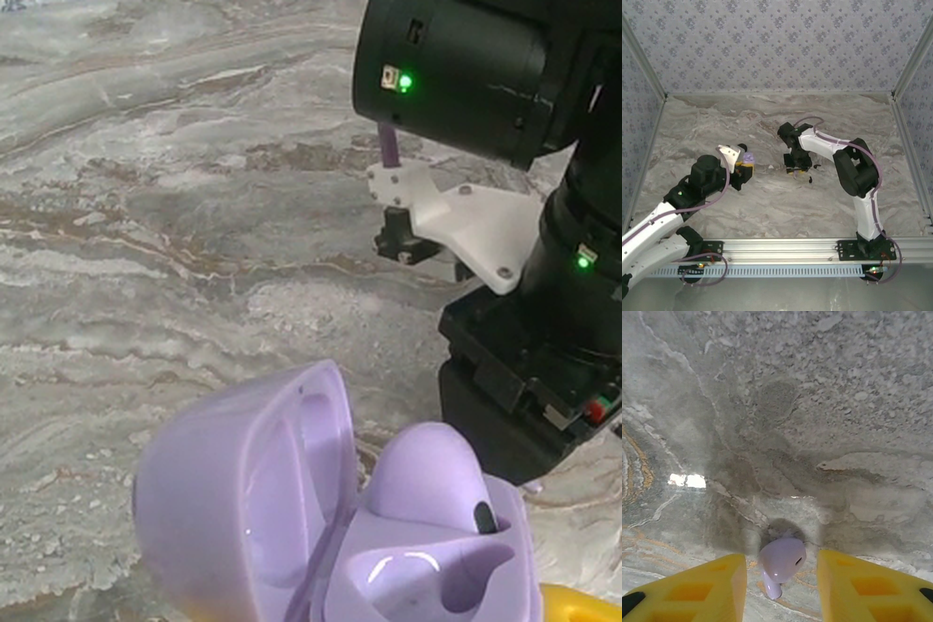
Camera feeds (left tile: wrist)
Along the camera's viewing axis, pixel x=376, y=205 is 45.5 cm out.
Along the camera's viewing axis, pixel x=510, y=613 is 5.8 cm out.
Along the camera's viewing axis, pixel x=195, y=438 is 6.6 cm out.
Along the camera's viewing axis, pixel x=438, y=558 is 7.0 cm out.
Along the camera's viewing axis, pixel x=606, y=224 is 22.1 cm out.
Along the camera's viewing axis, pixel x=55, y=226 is 41.8 cm out.
